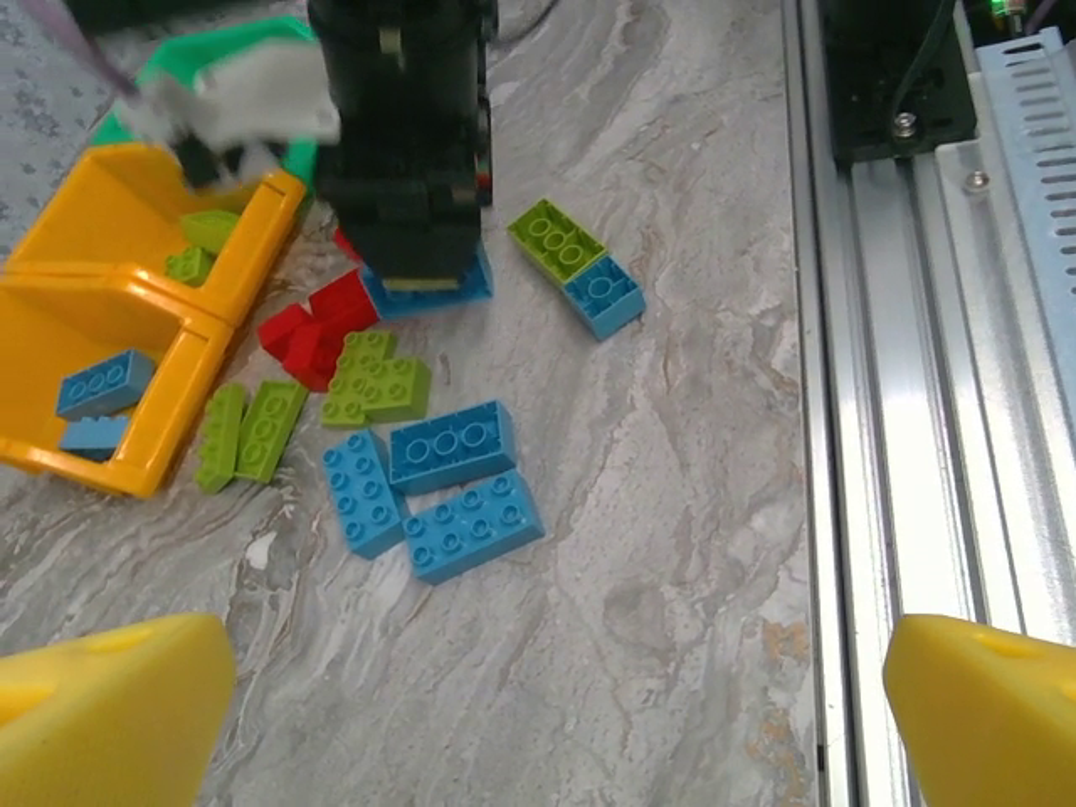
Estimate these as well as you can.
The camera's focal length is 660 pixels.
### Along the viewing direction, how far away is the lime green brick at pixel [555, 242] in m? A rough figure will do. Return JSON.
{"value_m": 0.39}

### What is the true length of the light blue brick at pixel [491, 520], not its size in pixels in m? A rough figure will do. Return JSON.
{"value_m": 0.07}

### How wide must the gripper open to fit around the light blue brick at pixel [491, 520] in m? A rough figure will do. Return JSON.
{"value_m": 0.04}

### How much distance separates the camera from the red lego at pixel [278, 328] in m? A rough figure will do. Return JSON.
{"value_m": 0.41}

